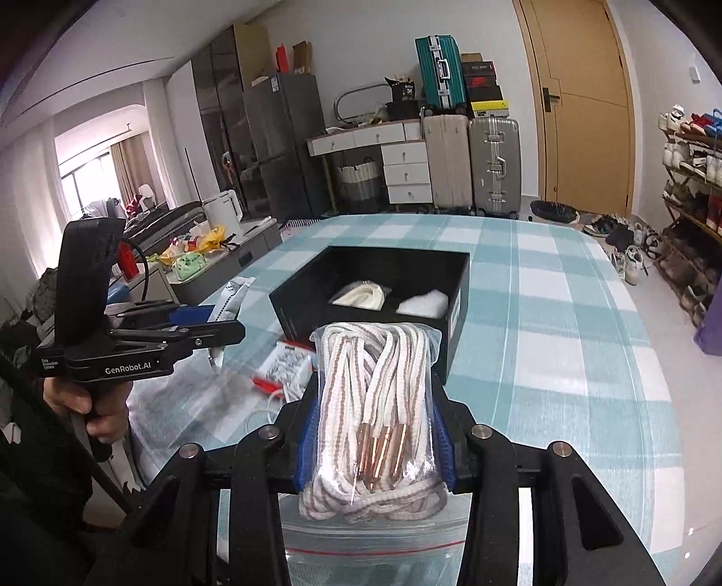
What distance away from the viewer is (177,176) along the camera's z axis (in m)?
2.58

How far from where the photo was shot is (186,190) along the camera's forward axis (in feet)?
9.03

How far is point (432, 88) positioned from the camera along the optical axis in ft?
4.50

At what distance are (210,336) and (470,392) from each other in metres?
0.21

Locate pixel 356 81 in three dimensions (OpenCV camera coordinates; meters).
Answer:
(-0.155, -1.989, 1.771)

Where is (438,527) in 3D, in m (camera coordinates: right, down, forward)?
(0.041, 0.138, 0.134)

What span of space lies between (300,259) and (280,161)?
6.896 feet

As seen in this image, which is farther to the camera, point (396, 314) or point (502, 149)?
point (502, 149)

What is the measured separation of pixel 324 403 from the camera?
10.0 cm

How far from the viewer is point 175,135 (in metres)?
2.23

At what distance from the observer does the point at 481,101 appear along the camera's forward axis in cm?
135.4

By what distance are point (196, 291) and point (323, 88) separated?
2.25 m

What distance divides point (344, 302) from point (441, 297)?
0.369ft

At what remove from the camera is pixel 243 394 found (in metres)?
0.25

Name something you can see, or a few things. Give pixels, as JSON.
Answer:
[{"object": "bagged laces", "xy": [377, 406]}, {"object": "black box", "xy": [456, 311]}]

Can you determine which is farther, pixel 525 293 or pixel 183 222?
pixel 183 222

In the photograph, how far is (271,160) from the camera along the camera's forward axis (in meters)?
2.10

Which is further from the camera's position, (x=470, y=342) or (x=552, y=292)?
(x=552, y=292)
